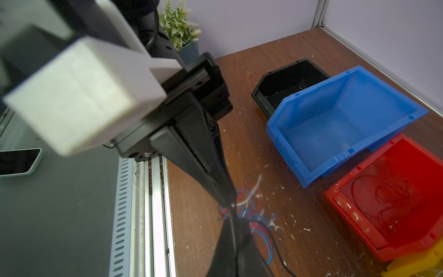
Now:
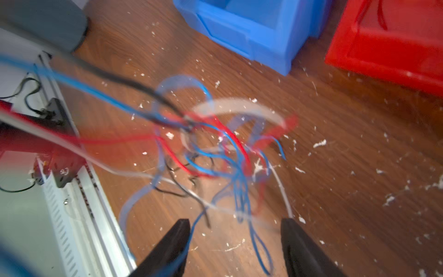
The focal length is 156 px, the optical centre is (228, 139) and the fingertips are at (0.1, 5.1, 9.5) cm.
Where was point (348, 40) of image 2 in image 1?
[334, 193]
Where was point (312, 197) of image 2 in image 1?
[293, 254]
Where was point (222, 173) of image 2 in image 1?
[250, 215]
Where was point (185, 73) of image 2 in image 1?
[250, 148]
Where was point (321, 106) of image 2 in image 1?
[313, 211]
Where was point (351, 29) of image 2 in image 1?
[336, 190]
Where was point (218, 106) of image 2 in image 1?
[262, 177]
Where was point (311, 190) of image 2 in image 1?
[294, 250]
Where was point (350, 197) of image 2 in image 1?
[311, 264]
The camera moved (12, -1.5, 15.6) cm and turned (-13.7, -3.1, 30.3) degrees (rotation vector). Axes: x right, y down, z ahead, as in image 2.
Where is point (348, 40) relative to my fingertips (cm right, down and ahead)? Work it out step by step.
Same point in image 1: (334, 193)
Lens distortion: small, but non-square pixels can throw off triangulation
Estimated depth ≈ 12.8 cm
Right of the camera ≈ 9.9 cm
Down from the camera ≈ -7.6 cm
From the fingertips = (right, down, depth) − fingertips = (9.9, -7.6, 12.8) − (0.1, 5.1, 9.5) = (9.8, -12.7, 3.3) cm
Would the fingertips close on that exact spot? no
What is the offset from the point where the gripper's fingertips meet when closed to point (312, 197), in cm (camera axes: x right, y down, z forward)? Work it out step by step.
Same point in image 1: (293, 254)
Lens distortion: small, but non-square pixels can throw off triangulation
Estimated depth ≈ 15.0 cm
Right of the camera ≈ 8.1 cm
Down from the camera ≈ 5.2 cm
From the fingertips = (right, down, depth) − fingertips = (8.1, 5.2, 15.0) − (0.1, 5.1, 9.5) = (8.0, 0.1, 5.5) cm
Would the fingertips close on that exact spot? no
